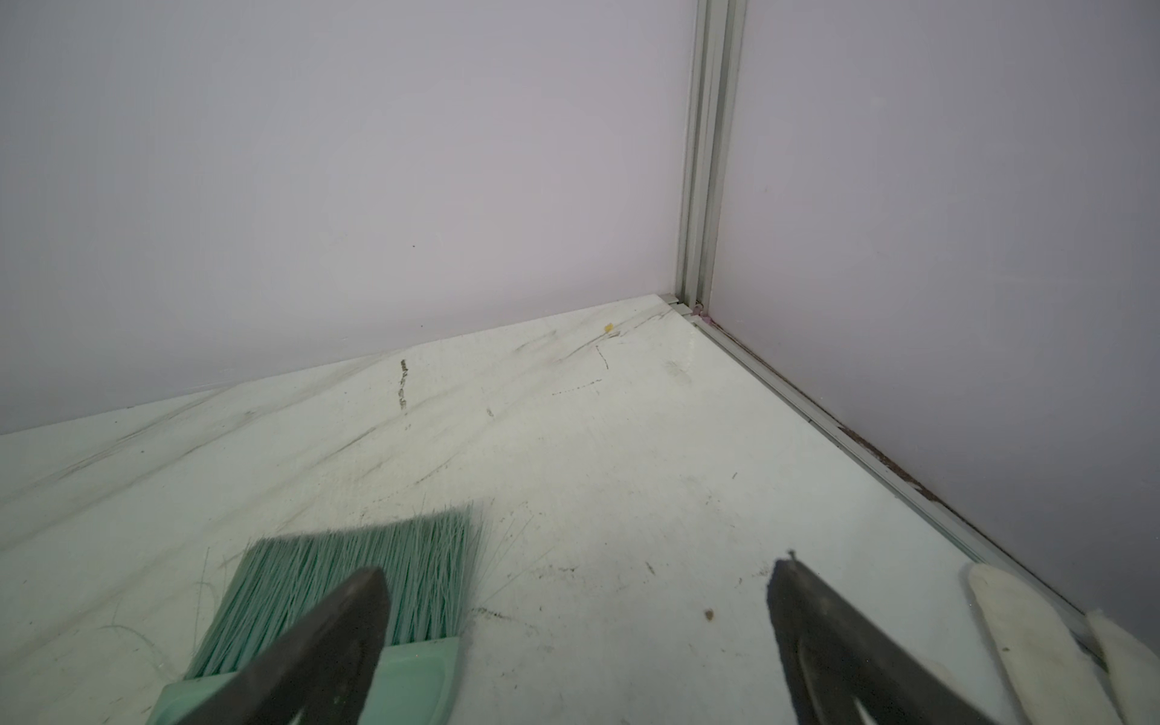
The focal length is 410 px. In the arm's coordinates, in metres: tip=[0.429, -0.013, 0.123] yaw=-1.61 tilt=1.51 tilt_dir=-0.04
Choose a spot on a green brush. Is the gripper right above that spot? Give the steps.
Green brush: pixel (292, 570)
Going straight down, the gripper lands: below the image
Offset right in the image ≈ -0.155 m
Offset up in the image ≈ 0.078 m
Image right, in the arm's axes = (cos(yaw), sin(yaw)) = (cos(-1.61), sin(-1.61)) = (-0.039, -0.999)
Image up, in the arm's axes = (-sin(yaw), cos(yaw)) = (0.999, -0.039)
Move = offset right × image right + offset up × image up = -0.155 × (-0.039, -0.999) + 0.078 × (0.999, -0.039) = (0.084, 0.152) m
New position = tip + move = (0.429, -0.013) + (0.084, 0.152) = (0.513, 0.139) m
Length of the move = √(0.084² + 0.152²) = 0.174 m
Lined up (within 0.02 m)? 0.174 ≥ 0.02, so no
